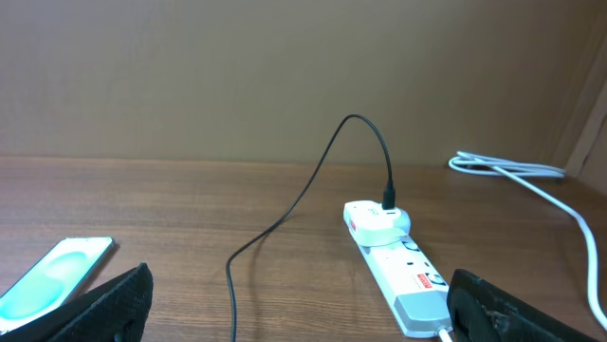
1. I'd like to know which is nearer the camera: the point at 453,303 or the point at 309,255.
The point at 453,303.
2. I'd like the distance from the camera to the point at 270,246.
40.0 cm.
3. Could you estimate how far the point at 365,275 is from the camera?
35.7 cm.
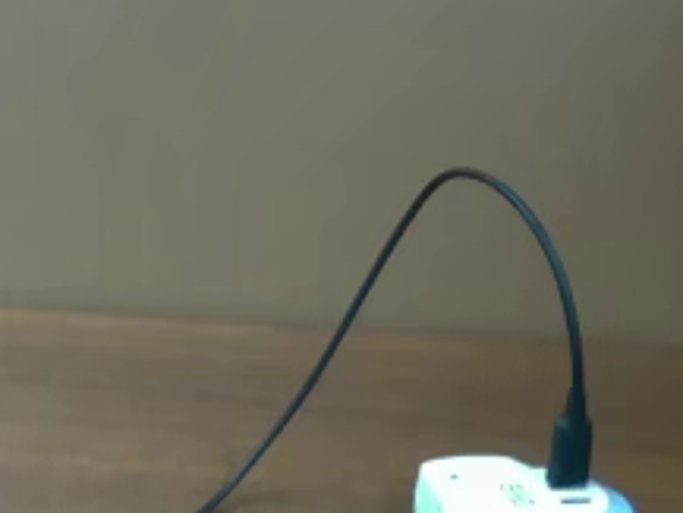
4. I'd like the distance from the camera to the point at 118,284.
63.6 cm.
5. Could you estimate how far the point at 426,382 is from the camera?
58.5 cm.
